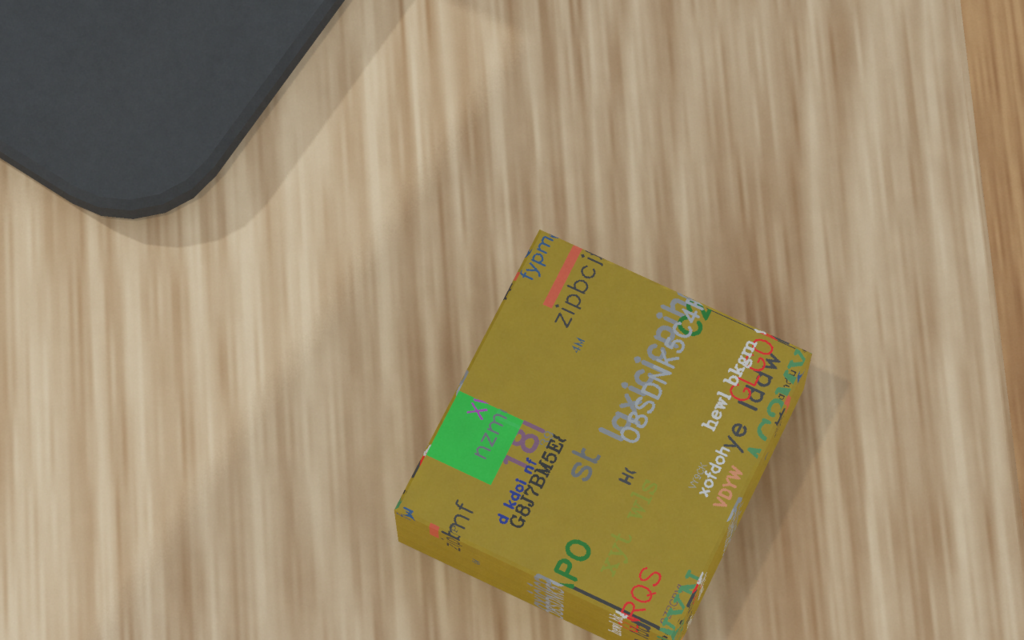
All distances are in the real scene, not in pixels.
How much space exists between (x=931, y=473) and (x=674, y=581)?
3.05 inches

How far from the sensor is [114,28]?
862mm

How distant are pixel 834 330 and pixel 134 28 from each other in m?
0.188

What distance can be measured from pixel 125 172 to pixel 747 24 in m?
0.160

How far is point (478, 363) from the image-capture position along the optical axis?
0.813 meters

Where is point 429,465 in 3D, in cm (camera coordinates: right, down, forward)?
(-1.9, 3.4, 80.5)

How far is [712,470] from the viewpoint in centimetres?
80.4

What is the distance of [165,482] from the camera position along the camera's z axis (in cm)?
83.4

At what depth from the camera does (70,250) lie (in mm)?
854

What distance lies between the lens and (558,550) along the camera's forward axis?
2.619 ft

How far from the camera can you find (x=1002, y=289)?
4.948 ft

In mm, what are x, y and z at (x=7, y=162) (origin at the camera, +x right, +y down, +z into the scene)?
(-124, -39, 859)

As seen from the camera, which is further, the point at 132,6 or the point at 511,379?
the point at 132,6

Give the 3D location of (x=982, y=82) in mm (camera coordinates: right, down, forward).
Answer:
(208, -105, 1540)

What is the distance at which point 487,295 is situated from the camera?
849 mm

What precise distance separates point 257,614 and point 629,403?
10.2 cm

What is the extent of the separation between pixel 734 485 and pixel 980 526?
2.63 inches

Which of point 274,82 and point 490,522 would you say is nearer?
point 490,522

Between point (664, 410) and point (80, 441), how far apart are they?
142mm

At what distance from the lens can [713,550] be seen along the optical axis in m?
0.798
